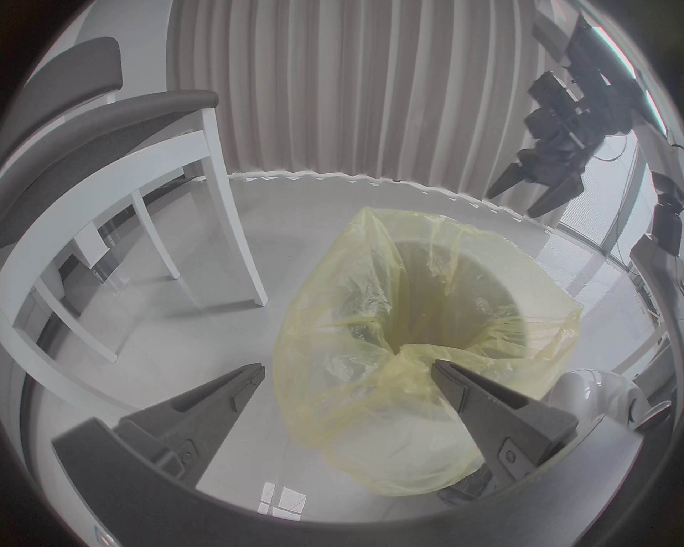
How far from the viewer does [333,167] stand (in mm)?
1197

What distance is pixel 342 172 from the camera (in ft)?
3.953

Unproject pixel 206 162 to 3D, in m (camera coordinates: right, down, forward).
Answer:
(-0.202, -0.167, 0.213)

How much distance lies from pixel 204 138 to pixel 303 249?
0.473 meters

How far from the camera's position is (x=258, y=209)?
2.903 feet

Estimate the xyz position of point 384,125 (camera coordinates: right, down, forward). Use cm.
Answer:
(26.2, -89.4, 91.5)

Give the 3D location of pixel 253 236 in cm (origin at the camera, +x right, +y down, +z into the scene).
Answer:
(-35.4, -15.1, 69.6)

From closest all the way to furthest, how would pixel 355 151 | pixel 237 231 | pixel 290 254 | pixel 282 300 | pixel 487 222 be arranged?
pixel 237 231
pixel 282 300
pixel 290 254
pixel 487 222
pixel 355 151

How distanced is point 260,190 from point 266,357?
3.624ft

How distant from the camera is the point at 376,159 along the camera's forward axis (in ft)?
3.496

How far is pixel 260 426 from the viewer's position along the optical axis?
260 millimetres

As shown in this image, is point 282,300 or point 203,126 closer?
point 203,126

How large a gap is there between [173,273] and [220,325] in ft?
0.970

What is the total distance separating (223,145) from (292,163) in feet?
2.073

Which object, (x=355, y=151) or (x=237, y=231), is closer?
(x=237, y=231)

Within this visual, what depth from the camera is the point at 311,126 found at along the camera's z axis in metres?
0.986

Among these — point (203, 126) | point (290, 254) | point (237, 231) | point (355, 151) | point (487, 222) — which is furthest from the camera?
point (355, 151)

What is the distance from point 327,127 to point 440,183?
33.16 inches

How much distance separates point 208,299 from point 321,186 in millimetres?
955

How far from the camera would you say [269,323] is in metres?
0.425

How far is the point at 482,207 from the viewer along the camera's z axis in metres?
1.026

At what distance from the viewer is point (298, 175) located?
127.0 cm

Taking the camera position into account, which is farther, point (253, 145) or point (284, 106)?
point (253, 145)
